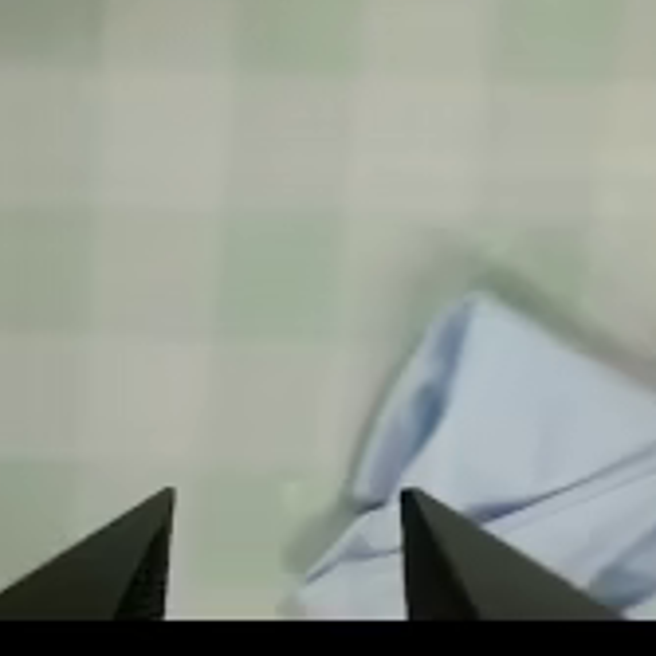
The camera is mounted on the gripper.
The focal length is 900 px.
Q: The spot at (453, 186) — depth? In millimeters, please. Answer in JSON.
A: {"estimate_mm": 298}
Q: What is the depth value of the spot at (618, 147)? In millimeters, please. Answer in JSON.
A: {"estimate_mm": 301}
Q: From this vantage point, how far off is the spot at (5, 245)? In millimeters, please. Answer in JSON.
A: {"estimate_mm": 288}
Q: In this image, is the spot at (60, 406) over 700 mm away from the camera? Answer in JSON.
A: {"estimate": false}
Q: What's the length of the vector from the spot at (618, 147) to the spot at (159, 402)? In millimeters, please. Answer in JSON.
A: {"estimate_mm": 173}
